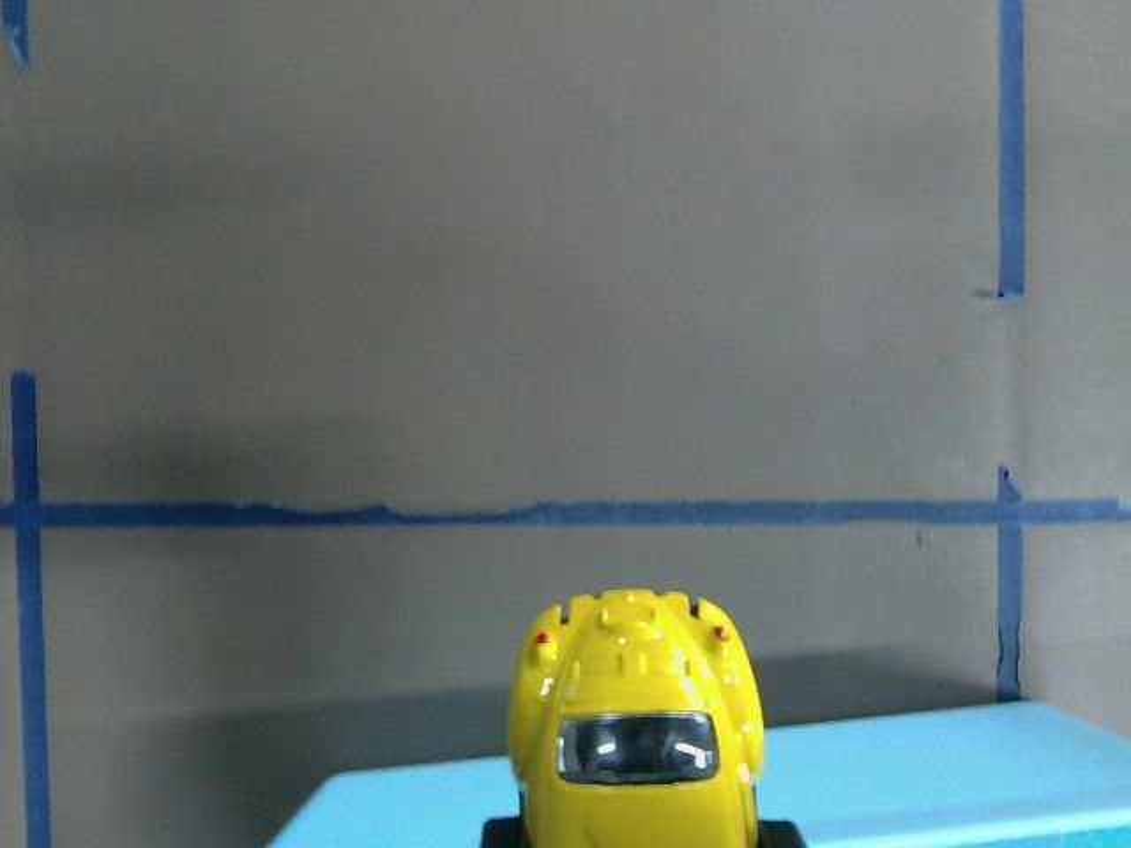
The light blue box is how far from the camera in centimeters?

26.3 centimeters

